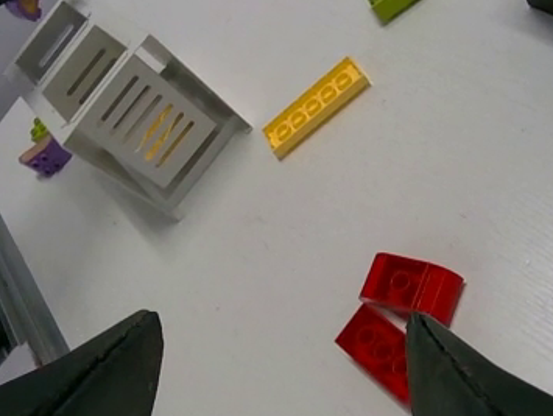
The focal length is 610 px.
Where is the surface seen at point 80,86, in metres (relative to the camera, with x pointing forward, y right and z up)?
(0.546, -0.169, 0.104)

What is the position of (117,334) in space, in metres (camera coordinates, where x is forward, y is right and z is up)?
(0.126, -0.033, -0.026)

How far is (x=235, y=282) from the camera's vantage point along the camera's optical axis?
1.588ft

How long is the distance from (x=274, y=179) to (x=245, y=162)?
44mm

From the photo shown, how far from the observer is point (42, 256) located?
675mm

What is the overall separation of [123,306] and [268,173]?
180 millimetres

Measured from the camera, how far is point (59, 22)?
602 mm

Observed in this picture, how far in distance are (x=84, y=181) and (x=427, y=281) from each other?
45.2cm

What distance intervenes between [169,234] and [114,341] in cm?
44.5

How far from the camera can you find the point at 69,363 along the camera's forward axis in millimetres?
108

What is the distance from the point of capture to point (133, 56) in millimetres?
470

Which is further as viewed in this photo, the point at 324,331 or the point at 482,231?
the point at 324,331

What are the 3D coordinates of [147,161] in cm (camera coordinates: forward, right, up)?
(52.8, -10.9, 3.9)

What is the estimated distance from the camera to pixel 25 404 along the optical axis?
0.089 metres

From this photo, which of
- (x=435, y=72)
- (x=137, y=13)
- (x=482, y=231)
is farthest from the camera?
(x=137, y=13)

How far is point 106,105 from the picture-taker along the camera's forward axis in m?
0.479

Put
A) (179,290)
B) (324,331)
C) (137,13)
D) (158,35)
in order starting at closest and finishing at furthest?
(324,331) < (179,290) < (158,35) < (137,13)

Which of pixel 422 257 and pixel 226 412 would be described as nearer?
pixel 422 257

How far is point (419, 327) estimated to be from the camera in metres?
0.134

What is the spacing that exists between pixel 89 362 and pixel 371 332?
282mm

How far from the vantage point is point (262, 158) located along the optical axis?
0.531m

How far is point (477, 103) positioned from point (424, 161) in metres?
0.054

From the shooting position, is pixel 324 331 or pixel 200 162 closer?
pixel 324 331
